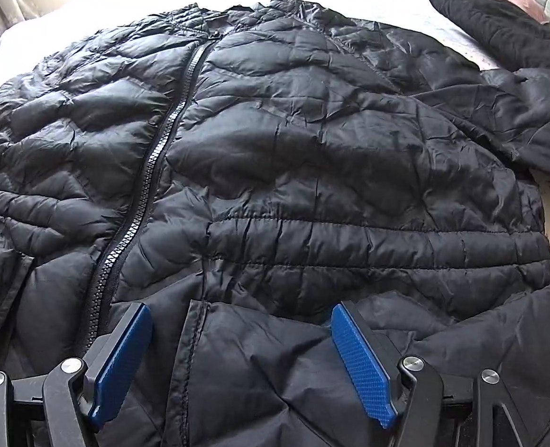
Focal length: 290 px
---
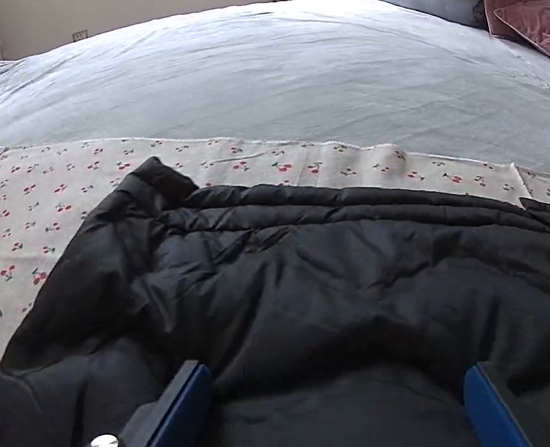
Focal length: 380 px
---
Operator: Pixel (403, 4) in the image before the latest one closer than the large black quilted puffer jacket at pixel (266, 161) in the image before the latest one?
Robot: no
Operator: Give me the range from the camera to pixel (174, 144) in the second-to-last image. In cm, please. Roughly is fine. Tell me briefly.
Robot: It's roughly 18 cm from the lens.
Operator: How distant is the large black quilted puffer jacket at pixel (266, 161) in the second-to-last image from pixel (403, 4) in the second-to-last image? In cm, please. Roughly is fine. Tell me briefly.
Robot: About 61 cm.
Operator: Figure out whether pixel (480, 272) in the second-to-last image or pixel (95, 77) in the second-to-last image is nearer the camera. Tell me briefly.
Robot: Pixel (480, 272) in the second-to-last image is closer.
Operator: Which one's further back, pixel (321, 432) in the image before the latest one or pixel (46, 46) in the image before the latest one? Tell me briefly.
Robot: The more distant is pixel (46, 46) in the image before the latest one.
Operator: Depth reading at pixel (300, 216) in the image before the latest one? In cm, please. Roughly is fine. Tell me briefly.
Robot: Roughly 15 cm from the viewpoint.
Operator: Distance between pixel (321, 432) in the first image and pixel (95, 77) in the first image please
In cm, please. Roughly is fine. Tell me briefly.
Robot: The distance is about 32 cm.
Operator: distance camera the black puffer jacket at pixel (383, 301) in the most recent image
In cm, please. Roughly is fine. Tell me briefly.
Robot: Maybe 15 cm.
